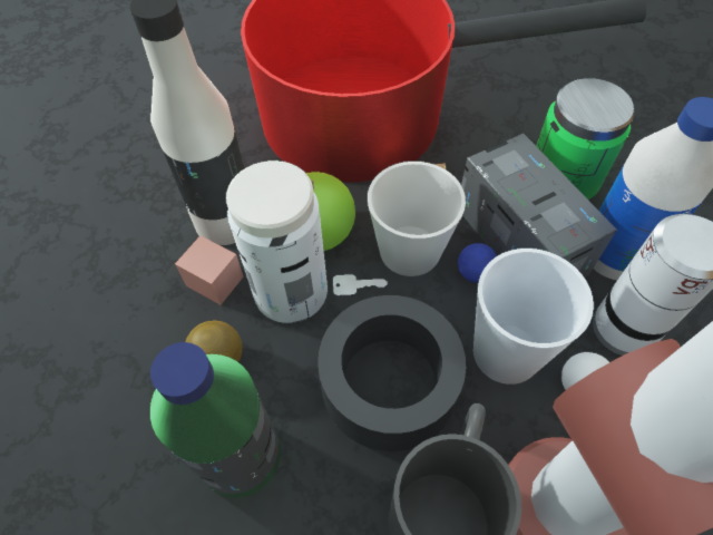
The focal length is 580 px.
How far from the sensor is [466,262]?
1.665 ft

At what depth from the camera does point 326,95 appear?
49.6 cm

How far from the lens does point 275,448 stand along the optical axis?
42.6cm

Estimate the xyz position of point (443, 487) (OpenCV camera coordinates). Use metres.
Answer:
(0.065, 0.163, 0.432)

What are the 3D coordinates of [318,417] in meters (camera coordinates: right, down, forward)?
(-0.031, 0.119, 0.465)

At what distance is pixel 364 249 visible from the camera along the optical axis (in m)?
0.550

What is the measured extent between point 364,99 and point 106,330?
0.985 ft

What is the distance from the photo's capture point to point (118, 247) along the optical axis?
0.554 metres

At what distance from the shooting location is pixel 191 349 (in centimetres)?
30.9

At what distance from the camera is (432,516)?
42.1cm

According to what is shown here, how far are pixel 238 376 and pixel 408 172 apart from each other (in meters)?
0.249

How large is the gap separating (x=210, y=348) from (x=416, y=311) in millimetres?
163

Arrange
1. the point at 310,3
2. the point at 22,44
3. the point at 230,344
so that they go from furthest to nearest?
1. the point at 22,44
2. the point at 310,3
3. the point at 230,344

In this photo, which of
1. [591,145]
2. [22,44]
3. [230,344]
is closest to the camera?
[230,344]

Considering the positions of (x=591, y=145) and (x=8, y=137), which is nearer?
(x=591, y=145)

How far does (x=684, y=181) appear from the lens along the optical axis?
421mm

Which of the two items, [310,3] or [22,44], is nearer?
[310,3]

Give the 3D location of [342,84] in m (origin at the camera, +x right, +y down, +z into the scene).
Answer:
(-0.016, -0.209, 0.666)

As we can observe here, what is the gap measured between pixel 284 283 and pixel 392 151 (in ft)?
0.644

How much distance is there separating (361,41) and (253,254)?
368mm

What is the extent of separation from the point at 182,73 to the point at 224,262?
0.161m

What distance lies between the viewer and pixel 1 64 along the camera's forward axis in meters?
0.698

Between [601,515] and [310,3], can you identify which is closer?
[601,515]
